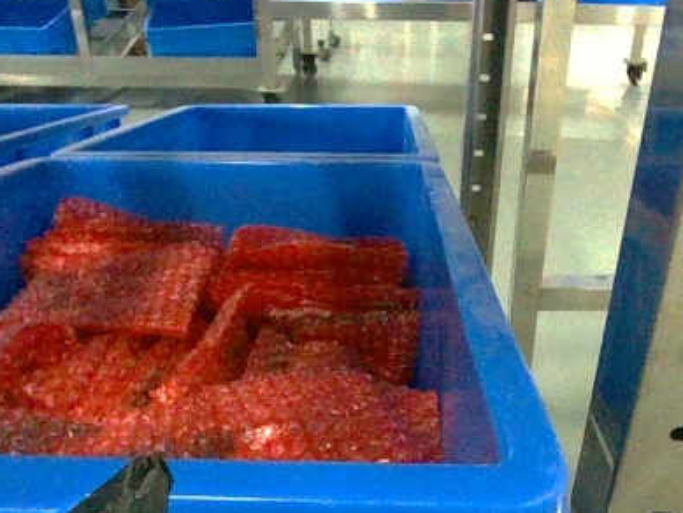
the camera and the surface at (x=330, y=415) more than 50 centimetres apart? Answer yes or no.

No

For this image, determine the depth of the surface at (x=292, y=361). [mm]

471 millimetres, roughly.

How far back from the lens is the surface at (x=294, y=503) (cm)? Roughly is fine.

The surface at (x=294, y=503) sits about 16 centimetres away.

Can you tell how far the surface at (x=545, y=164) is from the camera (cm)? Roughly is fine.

It's about 90 centimetres away.

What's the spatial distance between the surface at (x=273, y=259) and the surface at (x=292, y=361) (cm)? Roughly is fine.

I get 10 centimetres.

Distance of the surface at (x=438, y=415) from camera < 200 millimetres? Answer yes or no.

No

